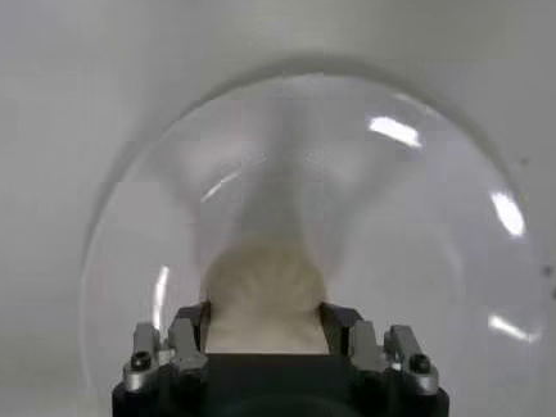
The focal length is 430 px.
Q1. Between the surface at (26,94) and the surface at (551,371), which is further from where the shot was taken?
A1. the surface at (551,371)

Q2. Tell me: the surface at (113,116) or the surface at (555,231), which is nearer the camera?
A2. the surface at (113,116)

Q3. What's the camera depth reading for the surface at (112,379)? A rough figure will do.
A3. 0.27 m

Q4. Distance of the surface at (198,267) from the lens? A rough figure will do.
A4. 0.29 m

Q5. Range to the surface at (453,180)? A rough figure will do.
A5. 0.31 m

